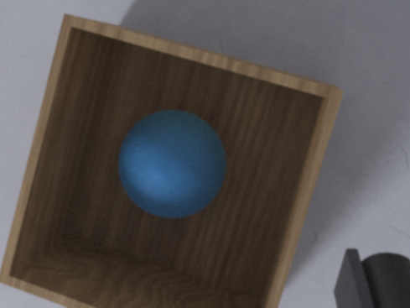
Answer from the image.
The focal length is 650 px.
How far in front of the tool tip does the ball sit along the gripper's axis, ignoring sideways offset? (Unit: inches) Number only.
3.6

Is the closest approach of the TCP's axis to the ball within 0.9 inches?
No.

